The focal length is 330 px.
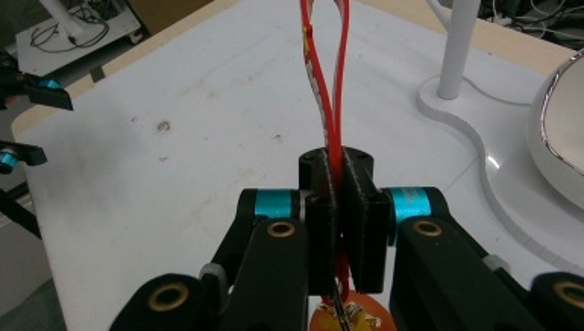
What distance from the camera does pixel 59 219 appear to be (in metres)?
0.362

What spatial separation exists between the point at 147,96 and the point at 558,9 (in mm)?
1539

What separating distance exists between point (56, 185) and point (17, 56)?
6.611 feet

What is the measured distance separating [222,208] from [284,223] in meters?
0.260

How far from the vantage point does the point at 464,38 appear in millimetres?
280

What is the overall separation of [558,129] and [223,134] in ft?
1.051

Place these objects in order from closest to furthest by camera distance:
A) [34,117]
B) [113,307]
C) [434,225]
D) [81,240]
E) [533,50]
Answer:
1. [434,225]
2. [113,307]
3. [81,240]
4. [533,50]
5. [34,117]

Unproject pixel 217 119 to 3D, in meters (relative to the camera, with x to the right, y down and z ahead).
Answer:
(-0.090, -0.056, 0.400)

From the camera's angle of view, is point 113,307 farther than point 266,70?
No

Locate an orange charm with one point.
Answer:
[349, 324]

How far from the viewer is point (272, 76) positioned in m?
0.426

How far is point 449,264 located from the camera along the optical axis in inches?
2.31

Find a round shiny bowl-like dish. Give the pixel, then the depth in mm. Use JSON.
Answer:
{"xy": [583, 134], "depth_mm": 265}

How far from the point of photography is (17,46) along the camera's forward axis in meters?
1.937

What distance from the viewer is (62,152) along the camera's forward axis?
1.399 ft

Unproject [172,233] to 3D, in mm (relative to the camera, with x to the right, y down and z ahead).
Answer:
(-115, 65, 318)

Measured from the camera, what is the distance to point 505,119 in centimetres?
30.2

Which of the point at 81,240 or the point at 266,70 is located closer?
the point at 81,240

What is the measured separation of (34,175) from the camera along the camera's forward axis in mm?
413
